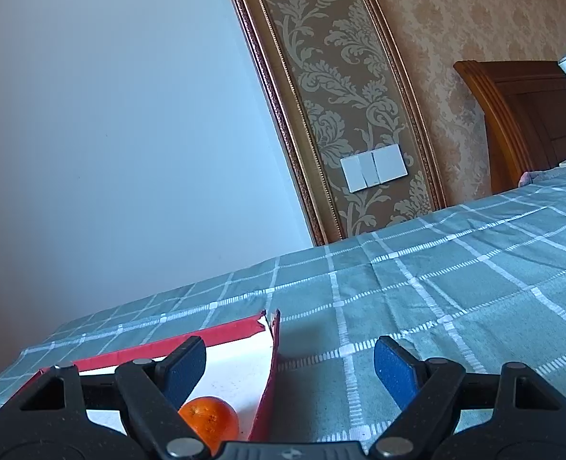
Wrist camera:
Could you estimate how far the spot at <62, 351> is from the camera? [mm] 504
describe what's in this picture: An orange round fruit sits in an open red and white box on a checked bed cover, with a patterned wall panel, white switch plates and a wooden headboard behind, and black gripper fingers with blue pads in front.
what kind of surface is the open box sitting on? It's on a blue-grey checked cloth that looks like a bed cover.
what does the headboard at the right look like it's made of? It looks like dark, polished wood.
If you stretched a string from the checked cloth near <485, 301> straight to the orange near <211, 421>, how long would it be? [mm] 240
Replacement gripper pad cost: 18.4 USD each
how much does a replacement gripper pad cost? A replacement gripper pad costs 18.4 USD.
